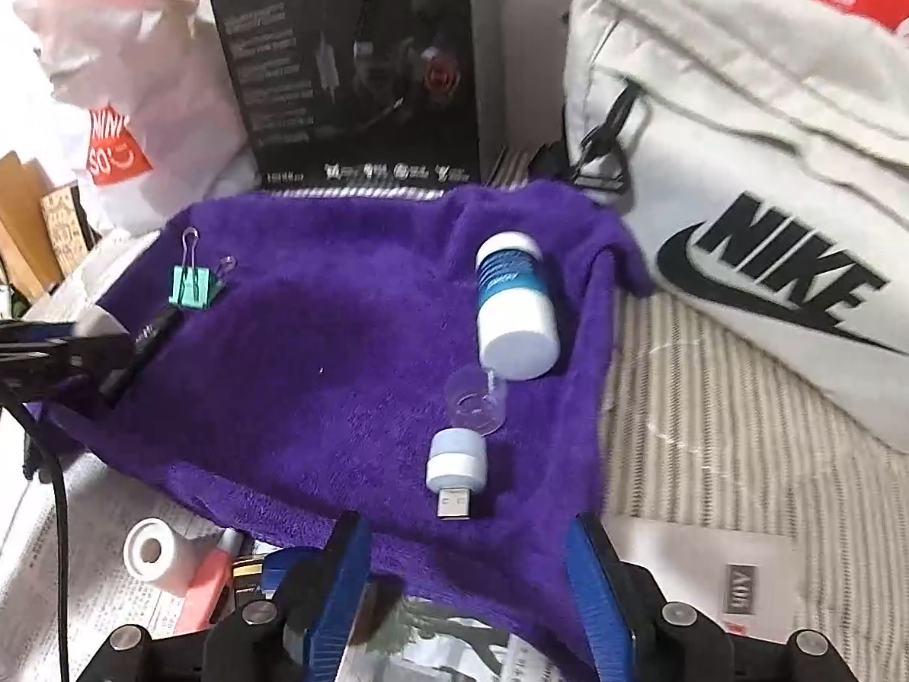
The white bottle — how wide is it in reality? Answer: 1.3 inches
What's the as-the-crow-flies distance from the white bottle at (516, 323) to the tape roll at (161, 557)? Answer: 7.2 inches
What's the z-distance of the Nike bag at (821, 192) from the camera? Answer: 5.9 inches
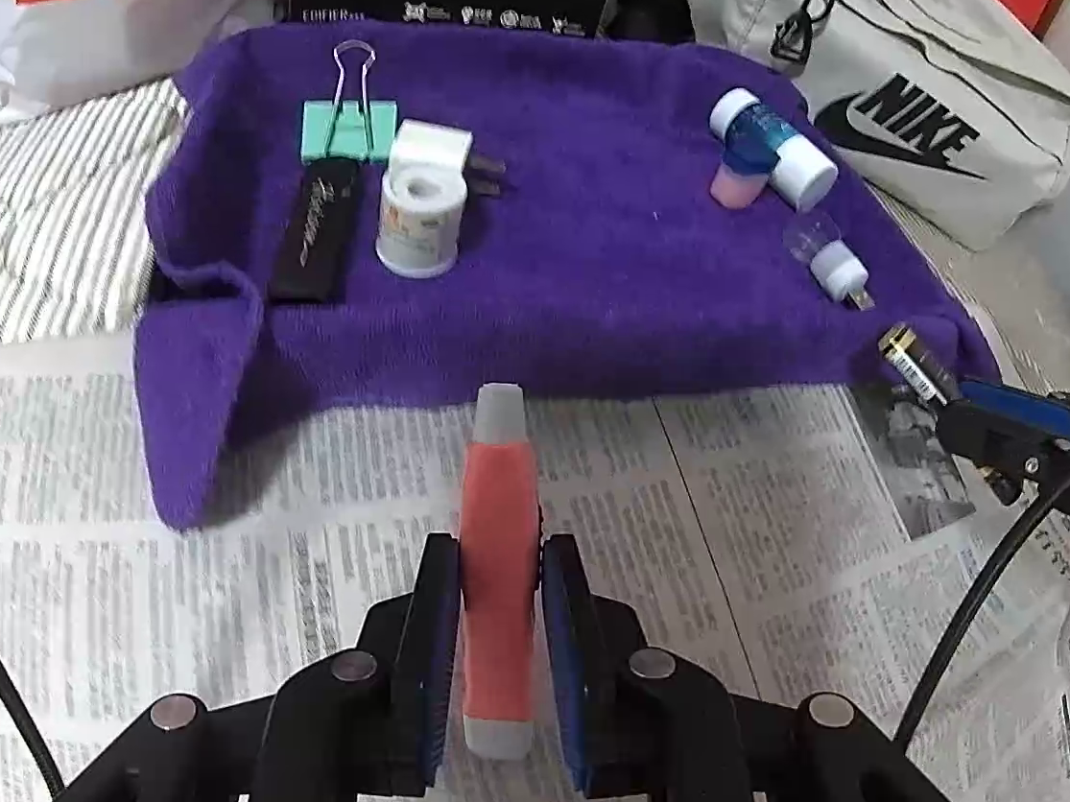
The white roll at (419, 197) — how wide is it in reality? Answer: 1.1 inches
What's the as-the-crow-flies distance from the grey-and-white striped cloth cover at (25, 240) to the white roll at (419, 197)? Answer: 7.2 inches
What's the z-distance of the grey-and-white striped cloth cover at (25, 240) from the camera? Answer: 7.5 inches
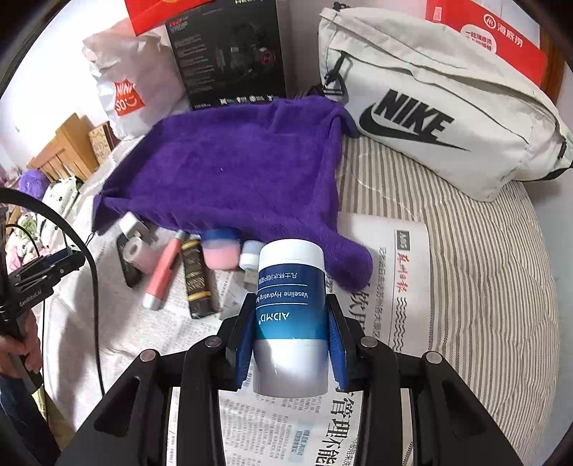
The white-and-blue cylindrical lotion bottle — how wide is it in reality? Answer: 1.3 inches
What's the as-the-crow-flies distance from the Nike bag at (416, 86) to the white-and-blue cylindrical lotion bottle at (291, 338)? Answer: 10.6 inches
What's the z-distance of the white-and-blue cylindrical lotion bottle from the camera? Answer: 3.4 inches
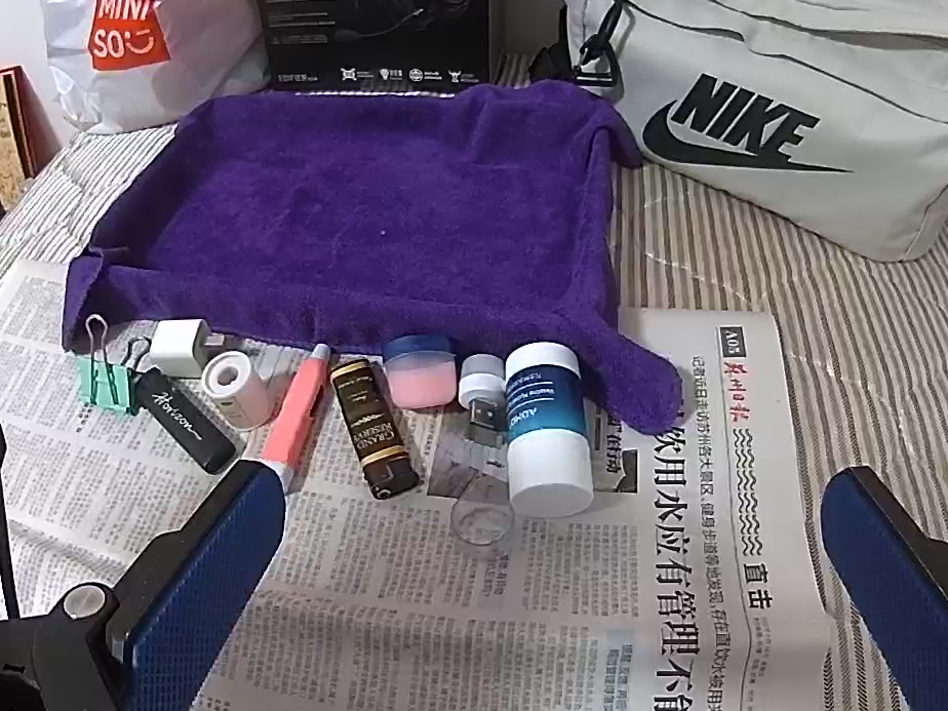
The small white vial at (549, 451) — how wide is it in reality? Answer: 1.3 inches
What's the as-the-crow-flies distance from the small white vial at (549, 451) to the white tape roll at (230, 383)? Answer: 6.6 inches
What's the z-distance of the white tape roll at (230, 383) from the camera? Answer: 11.4 inches
